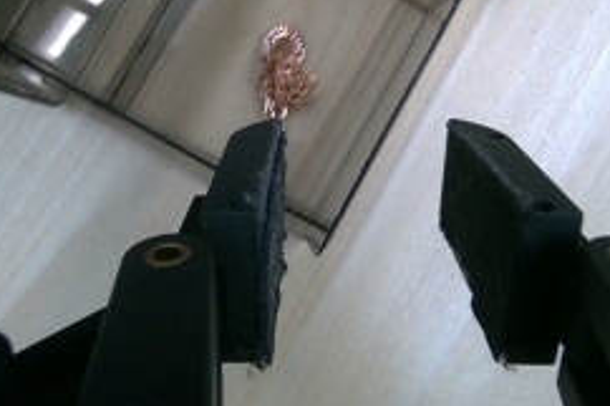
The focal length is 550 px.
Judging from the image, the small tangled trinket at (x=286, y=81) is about 1.0 in long.
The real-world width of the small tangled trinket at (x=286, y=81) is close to 0.6 in.
